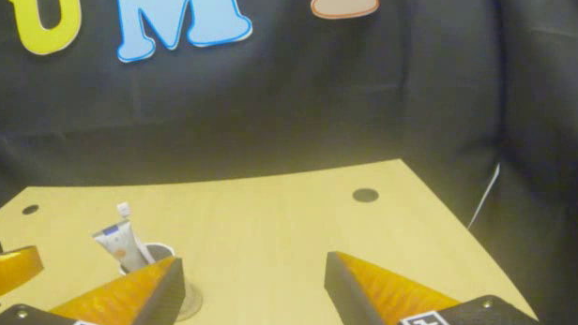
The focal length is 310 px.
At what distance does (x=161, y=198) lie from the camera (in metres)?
0.692

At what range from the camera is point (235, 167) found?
30.08 inches

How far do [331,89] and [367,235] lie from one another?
37.4 centimetres

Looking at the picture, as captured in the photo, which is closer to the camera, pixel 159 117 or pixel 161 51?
pixel 161 51

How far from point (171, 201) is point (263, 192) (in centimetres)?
22.1

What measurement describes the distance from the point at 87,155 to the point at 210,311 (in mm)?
653

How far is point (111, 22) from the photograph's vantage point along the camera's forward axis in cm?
57.6

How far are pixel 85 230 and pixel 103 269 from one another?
165 mm

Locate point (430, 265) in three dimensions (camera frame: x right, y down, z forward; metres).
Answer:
(0.221, 0.182, 0.405)

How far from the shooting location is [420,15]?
56.2cm

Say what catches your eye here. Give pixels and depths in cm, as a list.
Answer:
- cup (159, 251): 37.0 cm

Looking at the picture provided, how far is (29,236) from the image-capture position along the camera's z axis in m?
0.493

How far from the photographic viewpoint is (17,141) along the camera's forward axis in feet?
2.303

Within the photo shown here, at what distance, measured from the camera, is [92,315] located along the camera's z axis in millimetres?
81

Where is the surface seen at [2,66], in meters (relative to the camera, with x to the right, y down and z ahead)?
(-0.900, -0.325, 0.581)

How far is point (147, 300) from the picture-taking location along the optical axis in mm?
102

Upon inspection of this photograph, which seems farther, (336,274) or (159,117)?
(159,117)

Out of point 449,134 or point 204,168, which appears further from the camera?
point 204,168
